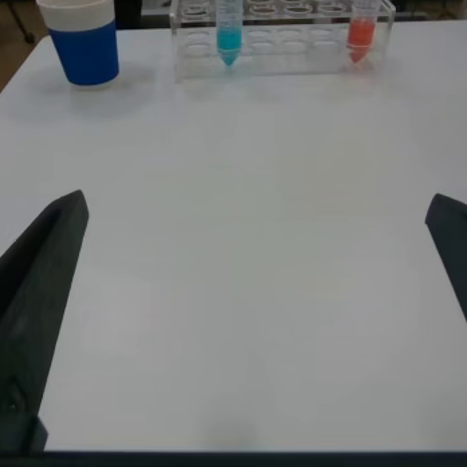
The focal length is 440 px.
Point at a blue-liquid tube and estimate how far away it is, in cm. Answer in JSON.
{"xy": [228, 31], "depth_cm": 46.7}
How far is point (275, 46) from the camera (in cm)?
50.9
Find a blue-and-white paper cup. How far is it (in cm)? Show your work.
Location: (89, 65)
Opposite edges: (52, 38), (114, 33)
Apparent size = √((114 − 52)² + (38 − 33)²) = 62 px
Physical size ≈ 6.2 cm
Distance from the camera = focal length × physical size ÷ apparent size = 440 × 6.2 ÷ 62 = 44.0 cm
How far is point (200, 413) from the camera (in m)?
0.22
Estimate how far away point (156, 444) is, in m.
0.21
